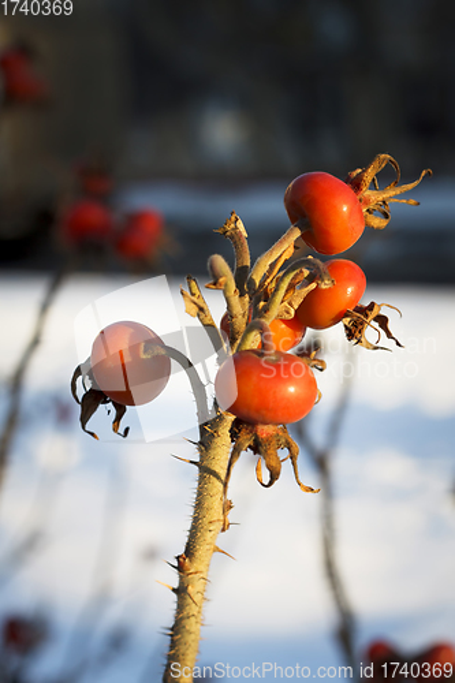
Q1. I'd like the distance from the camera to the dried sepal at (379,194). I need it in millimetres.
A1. 233 mm

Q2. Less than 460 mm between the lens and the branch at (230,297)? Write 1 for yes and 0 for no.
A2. 1

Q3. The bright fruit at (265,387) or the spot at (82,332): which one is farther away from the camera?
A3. the spot at (82,332)

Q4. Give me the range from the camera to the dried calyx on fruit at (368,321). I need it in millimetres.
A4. 221 mm

